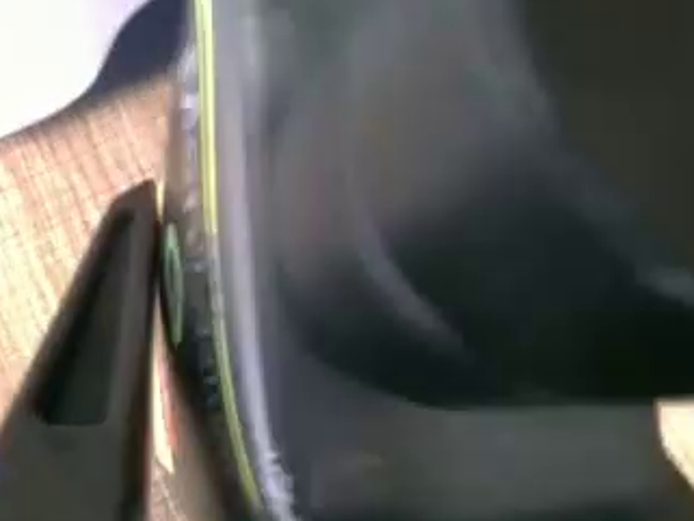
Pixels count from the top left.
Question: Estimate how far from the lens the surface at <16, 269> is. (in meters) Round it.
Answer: 0.15 m

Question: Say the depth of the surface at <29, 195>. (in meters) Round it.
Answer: 0.15 m

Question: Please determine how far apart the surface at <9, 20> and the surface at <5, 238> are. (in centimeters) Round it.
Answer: 6 cm

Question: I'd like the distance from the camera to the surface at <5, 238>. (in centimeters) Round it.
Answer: 15 cm

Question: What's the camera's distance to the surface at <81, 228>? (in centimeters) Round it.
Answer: 15 cm

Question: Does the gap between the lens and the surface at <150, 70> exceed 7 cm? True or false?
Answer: true

